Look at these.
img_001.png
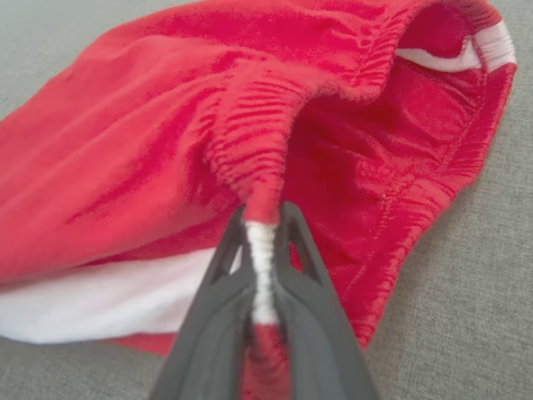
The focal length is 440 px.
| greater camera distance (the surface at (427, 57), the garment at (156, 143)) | the surface at (427, 57) |
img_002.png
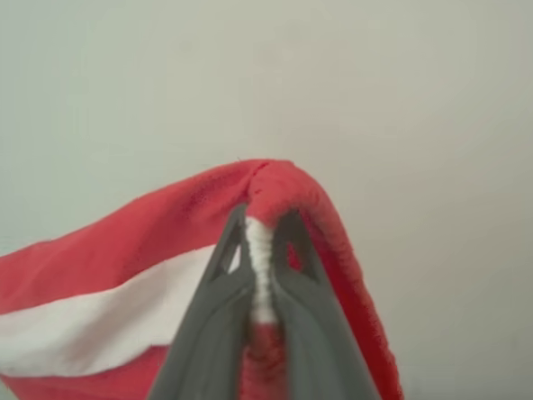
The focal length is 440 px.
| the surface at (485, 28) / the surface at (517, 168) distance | 103 mm |
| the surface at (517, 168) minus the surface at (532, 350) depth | -64 mm |
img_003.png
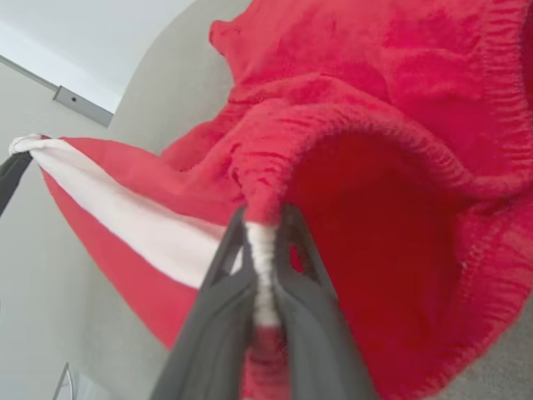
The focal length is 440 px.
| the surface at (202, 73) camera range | 450 mm |
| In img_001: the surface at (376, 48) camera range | 179 mm |
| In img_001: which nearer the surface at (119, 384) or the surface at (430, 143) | the surface at (119, 384) |
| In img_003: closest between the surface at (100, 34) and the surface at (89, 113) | the surface at (100, 34) |
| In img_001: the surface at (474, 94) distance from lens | 205 mm |
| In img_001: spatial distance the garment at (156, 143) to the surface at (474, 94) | 148 mm |
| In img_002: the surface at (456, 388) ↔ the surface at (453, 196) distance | 225 mm |
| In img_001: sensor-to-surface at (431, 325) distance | 148 mm |
